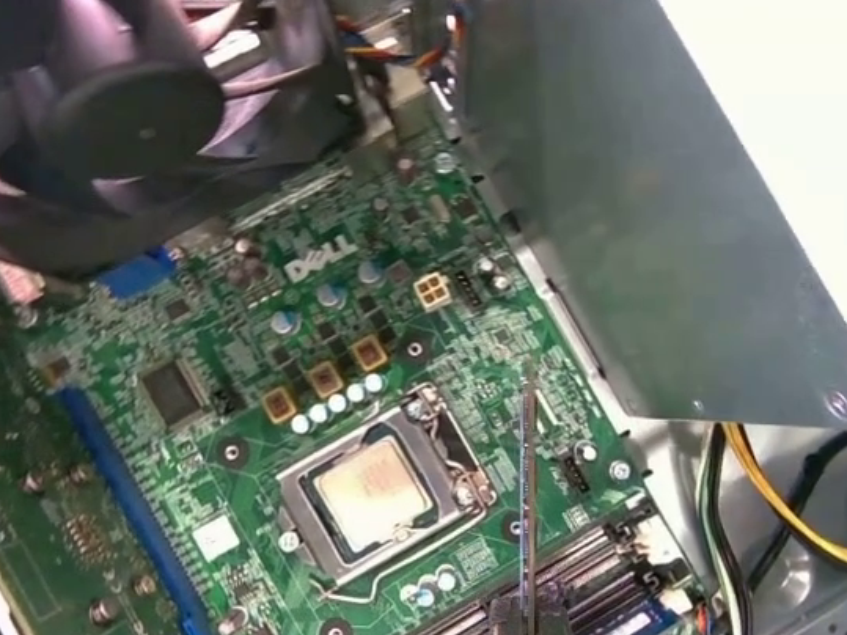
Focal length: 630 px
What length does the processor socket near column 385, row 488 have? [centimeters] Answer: 6.6 centimetres
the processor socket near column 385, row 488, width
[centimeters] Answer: 4.6 centimetres
